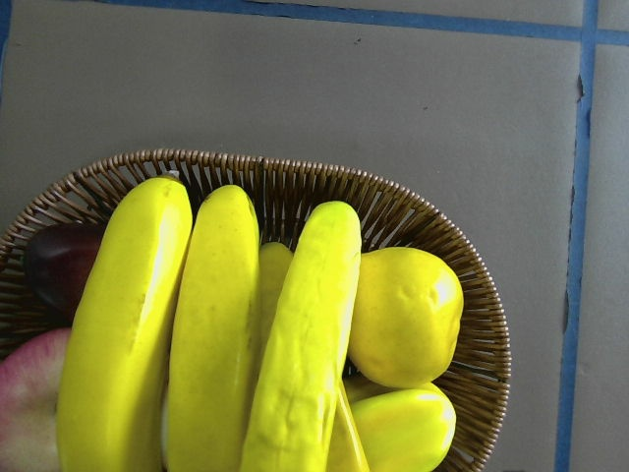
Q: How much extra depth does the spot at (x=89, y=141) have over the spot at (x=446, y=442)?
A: 68 mm
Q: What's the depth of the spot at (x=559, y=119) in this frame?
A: 308 mm
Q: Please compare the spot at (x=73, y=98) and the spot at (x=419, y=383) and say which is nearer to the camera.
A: the spot at (x=419, y=383)
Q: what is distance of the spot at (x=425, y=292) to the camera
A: 230 mm
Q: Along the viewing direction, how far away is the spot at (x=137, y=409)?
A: 192 mm
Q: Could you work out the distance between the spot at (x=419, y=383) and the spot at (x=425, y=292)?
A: 48 mm
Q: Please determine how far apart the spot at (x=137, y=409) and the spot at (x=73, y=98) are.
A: 219 mm
